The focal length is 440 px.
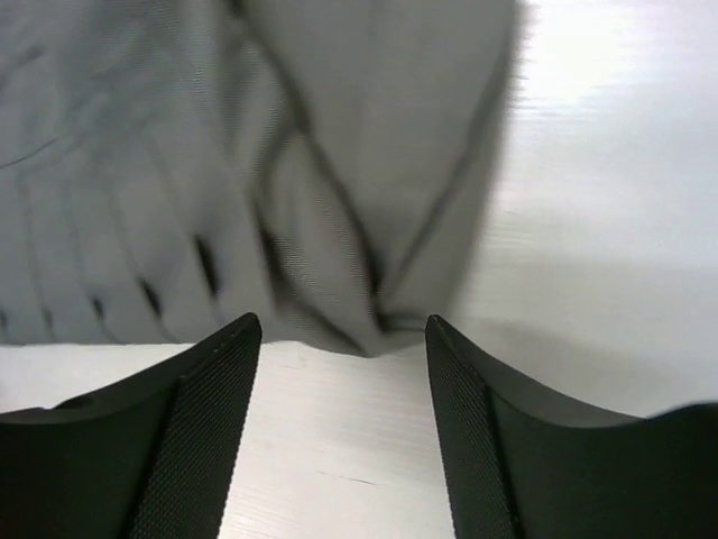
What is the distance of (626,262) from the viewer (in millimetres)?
181

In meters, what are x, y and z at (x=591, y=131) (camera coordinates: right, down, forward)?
(0.094, -0.058, 0.175)

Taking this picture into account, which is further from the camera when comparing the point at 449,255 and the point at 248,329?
the point at 449,255

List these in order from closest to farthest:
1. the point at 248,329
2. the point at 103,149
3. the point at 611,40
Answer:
the point at 248,329, the point at 611,40, the point at 103,149

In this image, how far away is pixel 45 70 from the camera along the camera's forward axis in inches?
9.87

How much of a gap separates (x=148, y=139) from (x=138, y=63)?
0.038m

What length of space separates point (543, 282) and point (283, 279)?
122 millimetres

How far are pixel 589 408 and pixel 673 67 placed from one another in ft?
0.503

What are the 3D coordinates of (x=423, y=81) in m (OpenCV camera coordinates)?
(0.028, -0.084, 0.189)

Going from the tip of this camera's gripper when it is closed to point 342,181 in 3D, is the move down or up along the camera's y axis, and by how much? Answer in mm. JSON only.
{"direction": "up", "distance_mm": 61}

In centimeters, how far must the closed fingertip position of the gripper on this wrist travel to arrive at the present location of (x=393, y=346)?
7.6

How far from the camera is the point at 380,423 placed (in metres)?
0.234

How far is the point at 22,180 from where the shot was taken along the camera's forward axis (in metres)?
0.280

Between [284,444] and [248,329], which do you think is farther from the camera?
[284,444]

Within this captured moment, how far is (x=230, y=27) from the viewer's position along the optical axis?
8.12 inches

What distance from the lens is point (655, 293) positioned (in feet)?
0.589

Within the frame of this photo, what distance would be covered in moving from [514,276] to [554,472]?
0.151 meters

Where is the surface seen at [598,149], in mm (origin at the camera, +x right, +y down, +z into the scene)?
(97, -51, 176)

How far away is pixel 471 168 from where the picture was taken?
7.53 inches

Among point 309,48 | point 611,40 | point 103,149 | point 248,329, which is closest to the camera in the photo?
point 248,329

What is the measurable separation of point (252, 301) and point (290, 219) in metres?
0.047

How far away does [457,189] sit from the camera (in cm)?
19.4

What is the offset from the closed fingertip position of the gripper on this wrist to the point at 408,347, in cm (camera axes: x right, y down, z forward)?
(3.1, 1.9, 7.0)

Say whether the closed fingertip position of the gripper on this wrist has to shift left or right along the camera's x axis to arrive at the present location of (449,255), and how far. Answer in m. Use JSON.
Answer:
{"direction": "right", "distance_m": 0.047}

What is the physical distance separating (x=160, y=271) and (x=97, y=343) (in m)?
0.086

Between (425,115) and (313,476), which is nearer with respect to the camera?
(425,115)

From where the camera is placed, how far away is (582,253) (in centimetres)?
18.6
